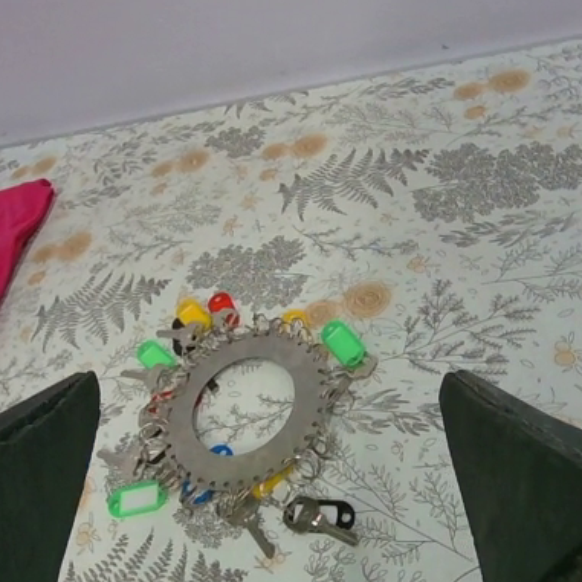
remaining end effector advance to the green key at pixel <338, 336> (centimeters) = 21
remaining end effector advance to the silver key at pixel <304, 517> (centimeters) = 7
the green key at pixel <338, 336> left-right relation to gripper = right
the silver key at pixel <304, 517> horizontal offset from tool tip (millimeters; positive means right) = 21
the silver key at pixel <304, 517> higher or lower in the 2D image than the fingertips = lower
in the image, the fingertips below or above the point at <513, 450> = above
